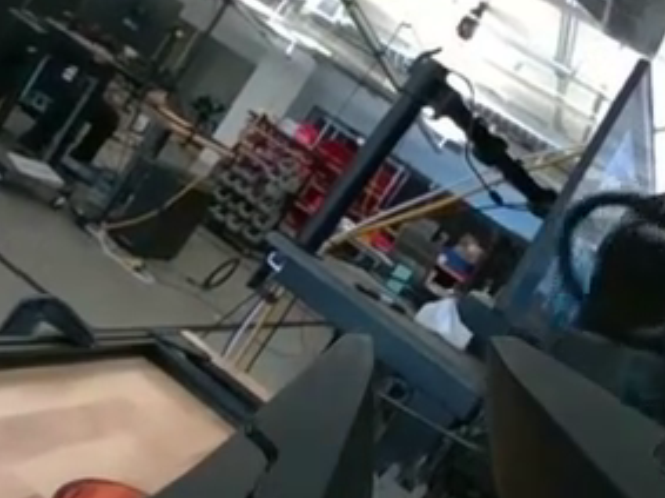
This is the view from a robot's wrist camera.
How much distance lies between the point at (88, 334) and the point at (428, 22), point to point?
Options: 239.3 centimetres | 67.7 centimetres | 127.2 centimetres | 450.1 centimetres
450.1 centimetres

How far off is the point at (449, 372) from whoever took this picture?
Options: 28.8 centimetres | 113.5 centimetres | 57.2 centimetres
113.5 centimetres

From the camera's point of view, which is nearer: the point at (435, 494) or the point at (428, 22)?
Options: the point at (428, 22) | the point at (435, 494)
the point at (435, 494)

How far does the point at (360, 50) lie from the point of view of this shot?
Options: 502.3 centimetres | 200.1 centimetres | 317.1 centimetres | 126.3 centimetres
502.3 centimetres

